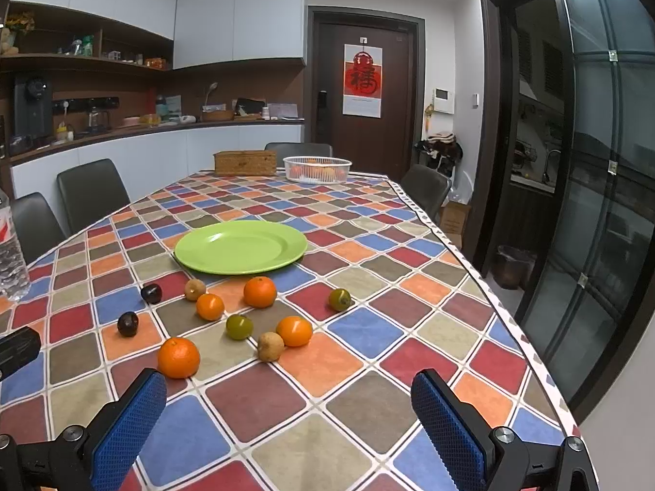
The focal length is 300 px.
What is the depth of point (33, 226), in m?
0.748
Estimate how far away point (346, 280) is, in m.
0.400
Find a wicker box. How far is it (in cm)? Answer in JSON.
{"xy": [229, 162], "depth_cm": 112.1}
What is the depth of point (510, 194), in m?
1.573
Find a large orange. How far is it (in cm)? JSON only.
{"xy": [178, 355], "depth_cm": 23.5}
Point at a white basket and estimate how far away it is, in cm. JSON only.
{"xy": [304, 169], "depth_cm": 100.3}
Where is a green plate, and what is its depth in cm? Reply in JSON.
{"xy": [234, 247], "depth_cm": 48.9}
